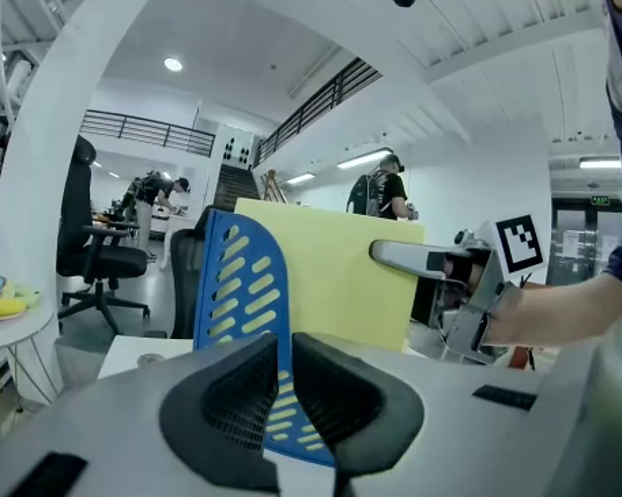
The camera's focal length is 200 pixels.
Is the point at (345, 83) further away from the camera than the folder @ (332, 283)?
Yep

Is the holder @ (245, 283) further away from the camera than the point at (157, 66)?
Nope

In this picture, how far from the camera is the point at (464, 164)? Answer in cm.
About 228.5 cm

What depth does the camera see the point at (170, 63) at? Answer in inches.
About 135.3 in

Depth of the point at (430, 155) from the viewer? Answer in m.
About 2.692 m

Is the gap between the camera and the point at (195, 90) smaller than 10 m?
Yep

